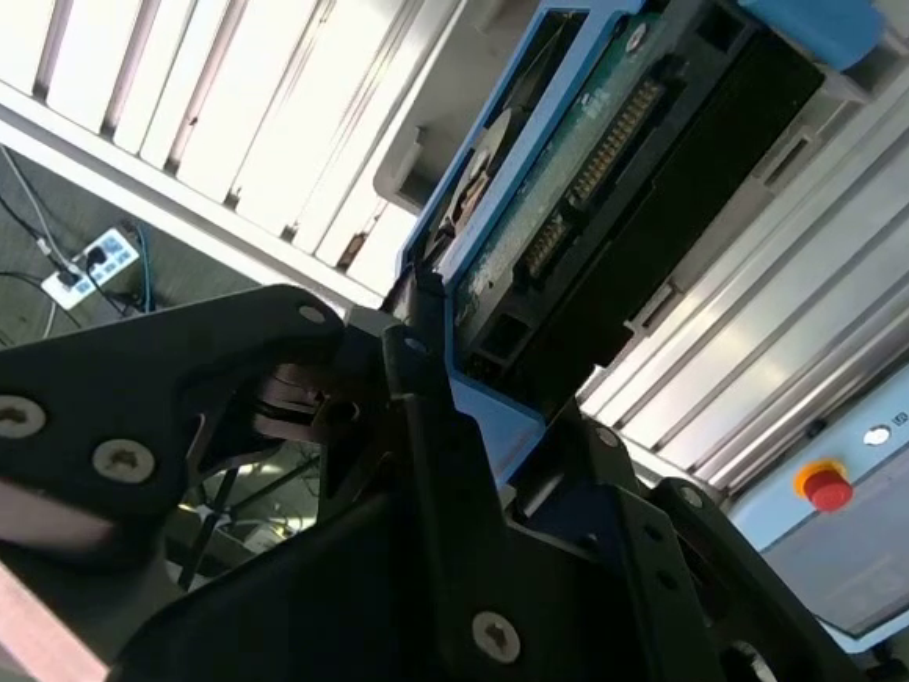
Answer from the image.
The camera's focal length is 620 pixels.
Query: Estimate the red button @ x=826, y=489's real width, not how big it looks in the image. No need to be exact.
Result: Somewhere near 3 centimeters.
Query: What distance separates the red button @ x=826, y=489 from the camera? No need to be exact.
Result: It's roughly 44 centimeters from the lens.
